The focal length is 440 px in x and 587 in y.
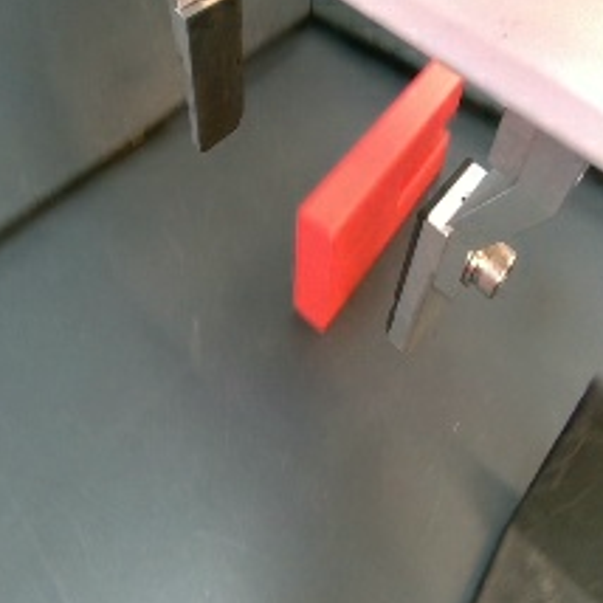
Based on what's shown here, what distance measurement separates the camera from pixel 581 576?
128 millimetres

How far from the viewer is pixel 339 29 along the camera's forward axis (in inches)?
11.09

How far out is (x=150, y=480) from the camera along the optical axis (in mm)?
143

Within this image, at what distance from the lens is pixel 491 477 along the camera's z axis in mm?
150

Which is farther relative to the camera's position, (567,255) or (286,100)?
(286,100)

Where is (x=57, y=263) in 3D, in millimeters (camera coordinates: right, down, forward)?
(-107, -13, 186)

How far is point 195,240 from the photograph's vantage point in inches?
7.72

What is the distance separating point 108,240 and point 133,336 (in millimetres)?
44

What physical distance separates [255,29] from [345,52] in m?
0.058

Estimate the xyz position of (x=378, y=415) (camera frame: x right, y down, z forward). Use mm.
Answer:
(27, 30, 159)

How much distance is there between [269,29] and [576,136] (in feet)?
0.774

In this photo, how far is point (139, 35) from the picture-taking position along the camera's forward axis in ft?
0.720

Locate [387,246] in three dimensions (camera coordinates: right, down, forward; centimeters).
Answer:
(3.8, -1.8, 19.9)

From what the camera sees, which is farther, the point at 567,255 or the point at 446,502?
the point at 567,255

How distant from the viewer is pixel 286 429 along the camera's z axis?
0.154 m

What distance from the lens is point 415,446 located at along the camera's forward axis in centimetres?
15.4

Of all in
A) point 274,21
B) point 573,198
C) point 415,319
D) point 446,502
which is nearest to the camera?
point 415,319

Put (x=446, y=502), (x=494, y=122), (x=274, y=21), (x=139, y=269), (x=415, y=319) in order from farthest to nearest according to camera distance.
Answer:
1. (x=274, y=21)
2. (x=494, y=122)
3. (x=139, y=269)
4. (x=446, y=502)
5. (x=415, y=319)

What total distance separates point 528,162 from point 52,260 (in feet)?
0.599

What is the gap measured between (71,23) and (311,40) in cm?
14.5

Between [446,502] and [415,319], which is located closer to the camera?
[415,319]

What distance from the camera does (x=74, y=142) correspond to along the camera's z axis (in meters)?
0.202

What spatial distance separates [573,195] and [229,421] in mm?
184
